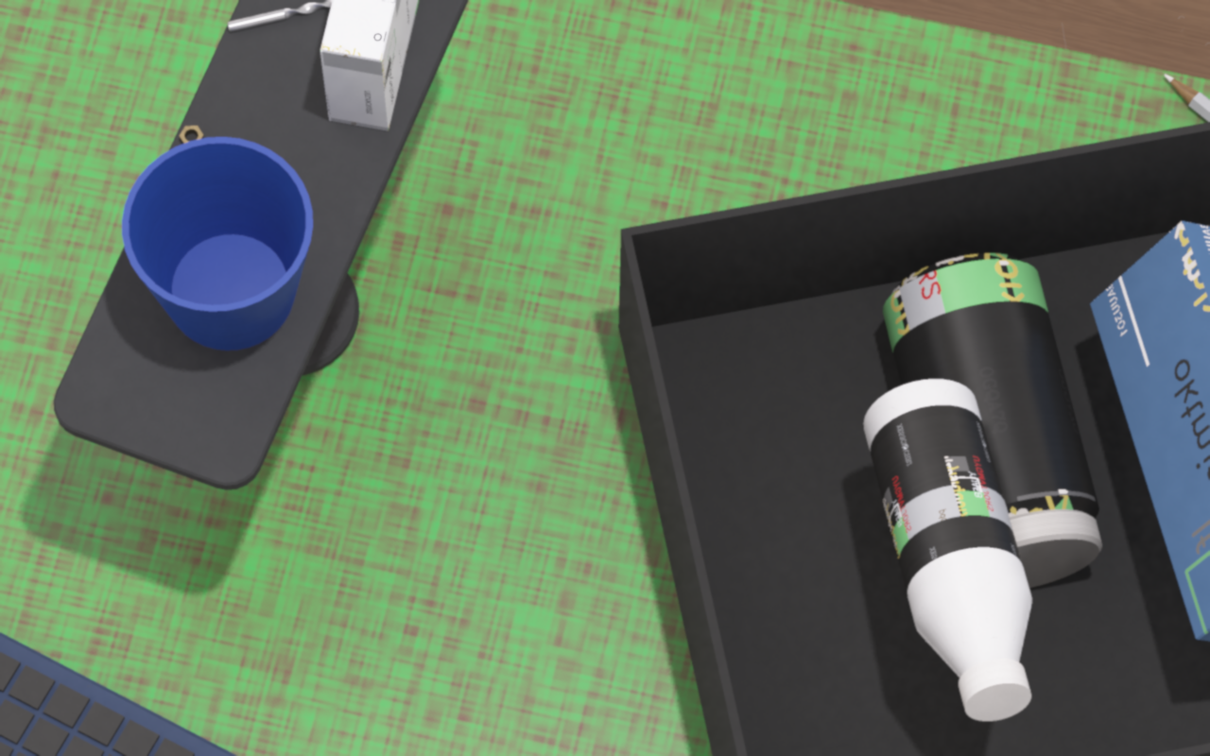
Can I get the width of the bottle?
0.05 meters
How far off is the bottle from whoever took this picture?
1.86 meters
